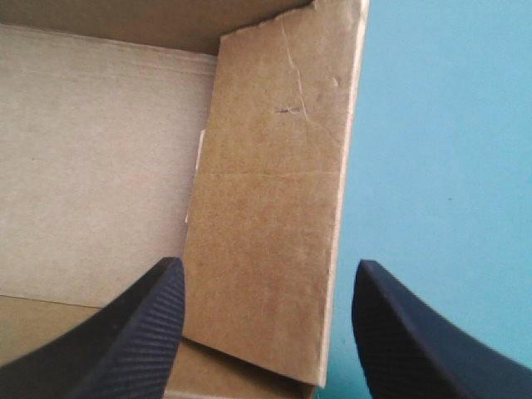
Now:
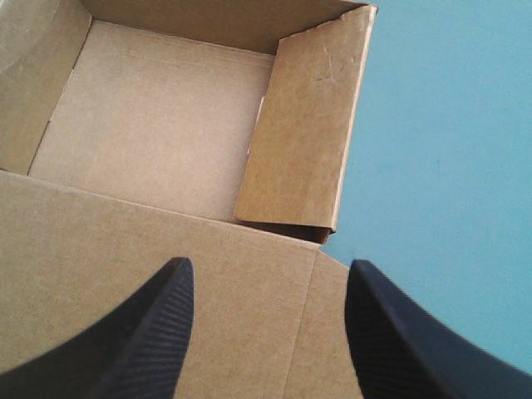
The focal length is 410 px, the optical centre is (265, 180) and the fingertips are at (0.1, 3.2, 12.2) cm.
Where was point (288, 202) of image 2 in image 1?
[247, 322]
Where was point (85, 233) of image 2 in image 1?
out of view
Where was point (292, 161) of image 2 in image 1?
[250, 250]
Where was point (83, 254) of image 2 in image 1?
out of view
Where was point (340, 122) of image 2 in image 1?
[322, 194]
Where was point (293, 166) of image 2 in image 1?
[253, 260]
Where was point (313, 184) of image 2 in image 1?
[285, 300]
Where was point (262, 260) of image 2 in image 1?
out of view
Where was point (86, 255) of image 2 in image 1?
out of view
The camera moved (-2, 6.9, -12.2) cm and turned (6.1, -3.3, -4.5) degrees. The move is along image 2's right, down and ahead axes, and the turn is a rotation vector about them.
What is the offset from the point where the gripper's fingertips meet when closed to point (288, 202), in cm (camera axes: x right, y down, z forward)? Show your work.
Match in image 1: (247, 322)
Lens distortion: small
Corrected for the turn = (247, 322) rotated by (-6.1, 3.3, 4.5) degrees = (257, 372)
Shift in y = 372 - 202 = 170 px
Pixels from centre = 372 - 180 = 192 px
Depth = (focal length · move down - pixels from centre · move ahead) / shift = (410 · 6.9 - 192 · (-12.2)) / 170 = (2829 - (-2342.4)) / 170 = 5171.4 / 170 = 30.4 cm
Right of the camera = (x - centre x) · depth / focal length = (288 - 265) · 30.4 / 410 = 1.7 cm
Down from the camera = (y - centre y) · depth / focal length = (202 - 180) · 30.4 / 410 = 1.6 cm
From the fingertips = (right, down, depth) - fingertips = (1.7, 1.6, 30.4) - (0.1, 3.2, 12.2) = (1.6, -1.6, 18.2) cm
Would the fingertips close on that exact spot? no
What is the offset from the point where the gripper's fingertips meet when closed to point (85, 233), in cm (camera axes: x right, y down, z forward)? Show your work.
Match in image 1: out of view, so can't triangulate
Depth ≈ 27.6 cm
Right of the camera = (x - centre x) · depth / focal length = (85 - 265) · 27.6 / 410 = -12.1 cm
Down from the camera = (y - centre y) · depth / focal length = (233 - 180) · 27.6 / 410 = 3.6 cm
From the fingertips = (right, down, depth) - fingertips = (-12.1, 3.6, 27.6) - (0.1, 3.2, 12.2) = (-12.2, 0.4, 15.4) cm
Would the fingertips close on that exact spot? no
